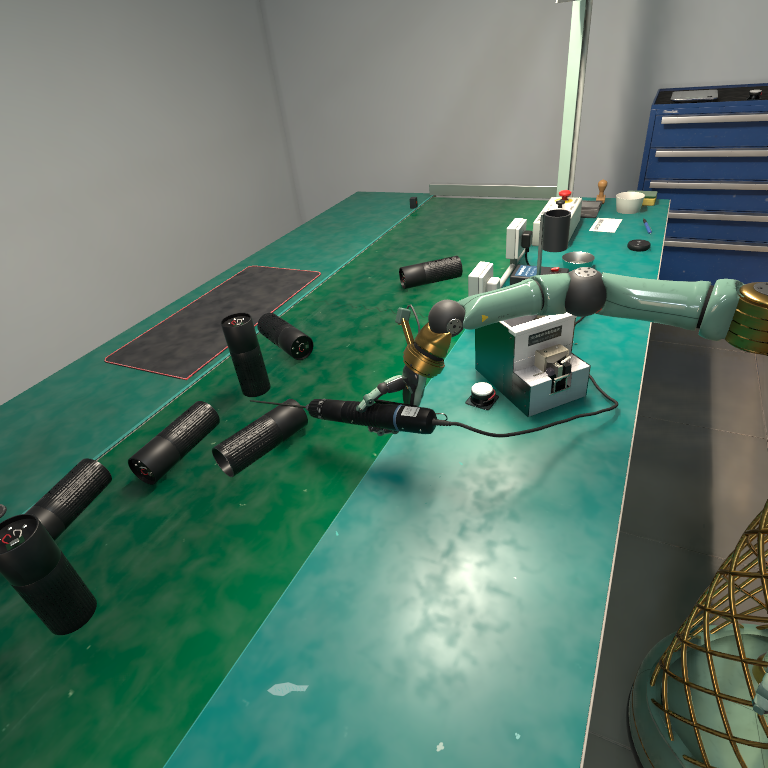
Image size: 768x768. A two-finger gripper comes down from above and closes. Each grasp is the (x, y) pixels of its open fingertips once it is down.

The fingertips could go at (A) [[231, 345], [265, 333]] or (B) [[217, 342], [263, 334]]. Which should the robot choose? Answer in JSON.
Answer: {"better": "B", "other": "slips"}

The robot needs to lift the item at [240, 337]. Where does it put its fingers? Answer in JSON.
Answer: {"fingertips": [[220, 342], [260, 335]]}

